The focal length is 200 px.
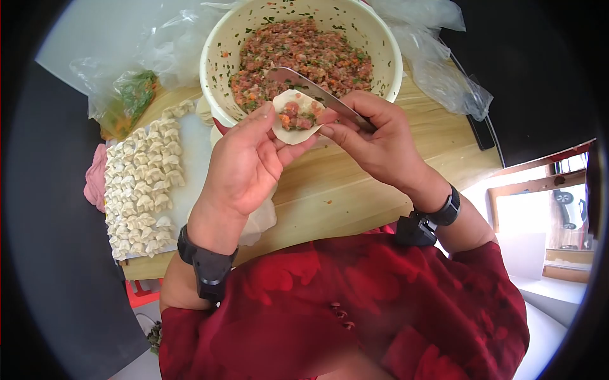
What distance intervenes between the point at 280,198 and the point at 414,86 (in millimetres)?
389

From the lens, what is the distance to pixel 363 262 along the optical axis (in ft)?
0.706

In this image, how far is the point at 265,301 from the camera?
0.189 metres

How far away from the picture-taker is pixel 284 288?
0.206 meters

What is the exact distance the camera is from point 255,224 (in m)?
0.321

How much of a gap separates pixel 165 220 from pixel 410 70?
0.623 metres

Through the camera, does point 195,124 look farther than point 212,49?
Yes

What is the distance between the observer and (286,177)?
0.340 meters

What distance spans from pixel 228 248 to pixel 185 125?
0.996 ft

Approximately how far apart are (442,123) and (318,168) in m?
0.311

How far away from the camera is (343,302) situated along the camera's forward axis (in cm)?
18.8

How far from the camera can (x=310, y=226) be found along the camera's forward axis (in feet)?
1.105

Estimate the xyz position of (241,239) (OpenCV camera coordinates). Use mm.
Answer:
(-111, 89, 331)

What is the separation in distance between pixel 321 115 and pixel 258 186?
98mm

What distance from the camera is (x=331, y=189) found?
342 millimetres

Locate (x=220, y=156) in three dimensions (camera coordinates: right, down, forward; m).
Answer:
(-0.075, -0.030, 0.164)

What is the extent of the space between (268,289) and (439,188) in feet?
0.761

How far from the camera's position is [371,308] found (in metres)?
0.173

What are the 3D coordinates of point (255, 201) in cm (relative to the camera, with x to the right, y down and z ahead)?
(-4.9, 1.2, 19.7)
